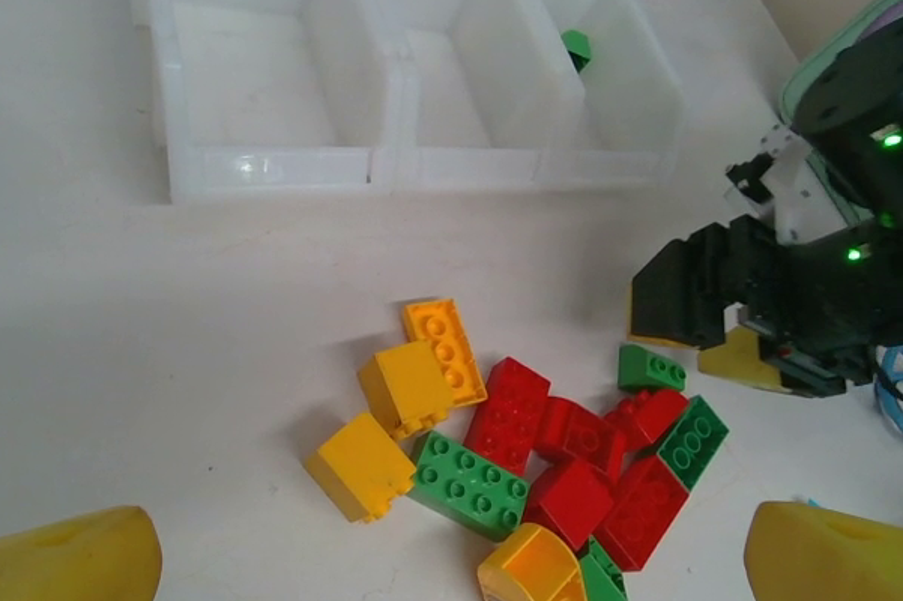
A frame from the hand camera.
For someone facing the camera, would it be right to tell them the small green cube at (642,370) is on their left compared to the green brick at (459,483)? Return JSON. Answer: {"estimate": "yes"}
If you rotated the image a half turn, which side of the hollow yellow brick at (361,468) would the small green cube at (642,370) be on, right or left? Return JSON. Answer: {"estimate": "left"}
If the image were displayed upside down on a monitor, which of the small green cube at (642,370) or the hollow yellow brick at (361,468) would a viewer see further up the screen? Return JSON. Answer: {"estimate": "the hollow yellow brick"}
